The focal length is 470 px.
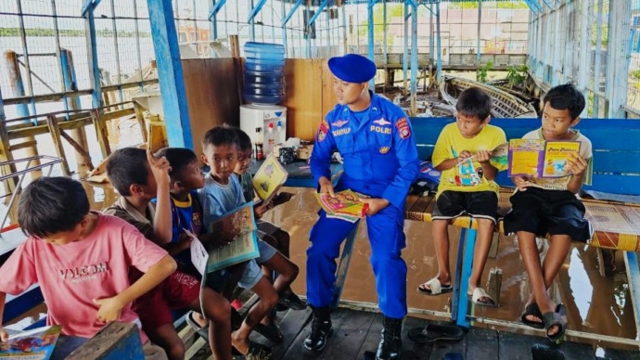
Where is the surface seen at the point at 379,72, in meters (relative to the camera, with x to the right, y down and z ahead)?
(3.21, -5.74, 25.00)

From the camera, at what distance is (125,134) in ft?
48.6

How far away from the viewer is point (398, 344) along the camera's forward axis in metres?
2.45

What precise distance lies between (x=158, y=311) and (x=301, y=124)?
298 centimetres

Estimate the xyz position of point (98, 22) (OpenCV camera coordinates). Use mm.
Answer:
(-5074, -3606, 10703)

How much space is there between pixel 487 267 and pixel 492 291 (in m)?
0.95

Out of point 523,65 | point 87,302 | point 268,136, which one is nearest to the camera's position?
point 87,302

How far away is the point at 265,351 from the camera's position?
2.50m

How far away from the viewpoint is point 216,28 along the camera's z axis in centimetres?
1394

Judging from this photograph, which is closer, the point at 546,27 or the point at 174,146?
the point at 174,146

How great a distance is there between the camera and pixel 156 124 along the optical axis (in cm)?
768

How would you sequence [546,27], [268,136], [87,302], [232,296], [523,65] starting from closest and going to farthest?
1. [87,302]
2. [232,296]
3. [268,136]
4. [546,27]
5. [523,65]

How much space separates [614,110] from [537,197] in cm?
474

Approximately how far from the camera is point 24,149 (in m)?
10.5

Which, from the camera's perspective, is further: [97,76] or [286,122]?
[97,76]

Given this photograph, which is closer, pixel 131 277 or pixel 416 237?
pixel 131 277

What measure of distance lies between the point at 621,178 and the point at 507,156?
4.08 feet

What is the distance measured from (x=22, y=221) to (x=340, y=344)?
1.75 meters

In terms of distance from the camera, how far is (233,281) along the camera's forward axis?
2.28 m

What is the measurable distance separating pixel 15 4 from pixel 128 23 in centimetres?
334

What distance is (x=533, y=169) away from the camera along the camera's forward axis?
8.16 ft

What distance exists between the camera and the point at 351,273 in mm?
4512

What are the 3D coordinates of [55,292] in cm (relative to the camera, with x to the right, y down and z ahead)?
(-95, 41, 168)
